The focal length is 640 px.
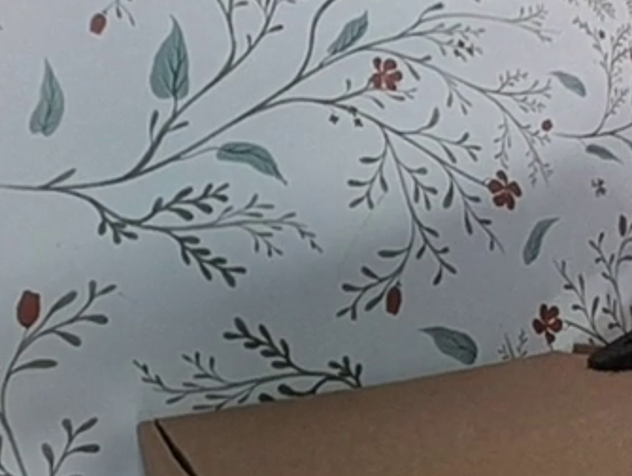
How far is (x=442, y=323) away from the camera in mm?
253

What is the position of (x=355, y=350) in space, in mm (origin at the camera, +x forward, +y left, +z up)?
(234, -15, -41)

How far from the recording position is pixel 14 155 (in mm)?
190

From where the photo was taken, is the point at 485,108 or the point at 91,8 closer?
the point at 91,8

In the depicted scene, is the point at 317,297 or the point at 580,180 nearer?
the point at 317,297

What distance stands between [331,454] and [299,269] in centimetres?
10.0

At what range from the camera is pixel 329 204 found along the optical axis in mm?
238

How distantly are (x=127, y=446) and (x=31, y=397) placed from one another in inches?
1.38

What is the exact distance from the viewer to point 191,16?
22.4 cm

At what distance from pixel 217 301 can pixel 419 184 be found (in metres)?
0.10

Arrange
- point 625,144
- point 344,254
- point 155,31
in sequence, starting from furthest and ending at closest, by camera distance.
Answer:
point 625,144 → point 344,254 → point 155,31

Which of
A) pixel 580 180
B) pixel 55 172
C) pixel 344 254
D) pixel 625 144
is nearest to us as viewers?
pixel 55 172

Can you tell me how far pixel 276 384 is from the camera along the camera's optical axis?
0.718ft

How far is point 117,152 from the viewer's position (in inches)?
8.10

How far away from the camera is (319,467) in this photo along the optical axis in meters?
0.13

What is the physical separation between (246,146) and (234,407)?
91 mm

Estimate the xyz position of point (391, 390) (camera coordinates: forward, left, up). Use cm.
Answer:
(21.5, -2.6, -5.2)

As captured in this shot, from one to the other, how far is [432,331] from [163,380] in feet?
0.36

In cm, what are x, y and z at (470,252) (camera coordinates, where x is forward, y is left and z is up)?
(26.5, -6.5, -0.5)

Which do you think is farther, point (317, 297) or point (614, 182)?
point (614, 182)

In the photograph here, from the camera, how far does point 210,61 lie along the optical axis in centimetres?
22.5

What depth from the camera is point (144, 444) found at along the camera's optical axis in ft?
0.61

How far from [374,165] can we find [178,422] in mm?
122
